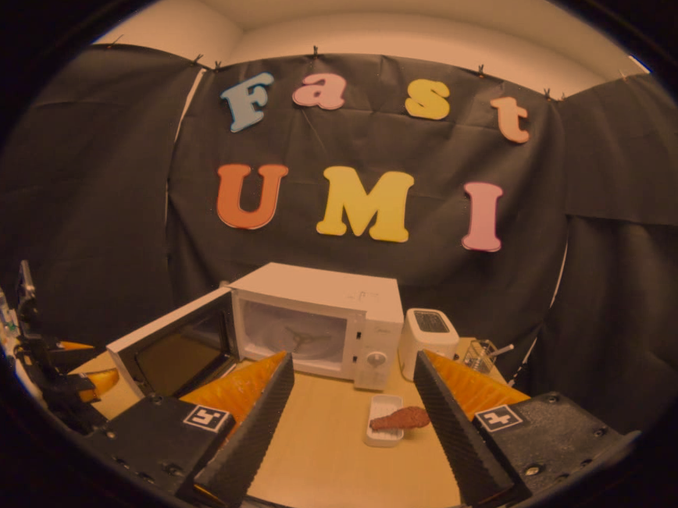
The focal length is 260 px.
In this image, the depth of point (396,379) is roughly 0.585 m.
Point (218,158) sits 0.957 m from the camera.
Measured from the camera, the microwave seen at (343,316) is 0.516 m away.
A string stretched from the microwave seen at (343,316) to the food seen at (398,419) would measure 0.280 m.
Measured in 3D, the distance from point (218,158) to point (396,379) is 1.187 m.
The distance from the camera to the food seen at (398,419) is 0.379 m.
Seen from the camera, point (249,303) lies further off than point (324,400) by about 0.111 m.
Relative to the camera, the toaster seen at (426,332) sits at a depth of 0.579 m.
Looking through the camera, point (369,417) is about 0.417 m away.
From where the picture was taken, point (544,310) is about 0.819 m away.
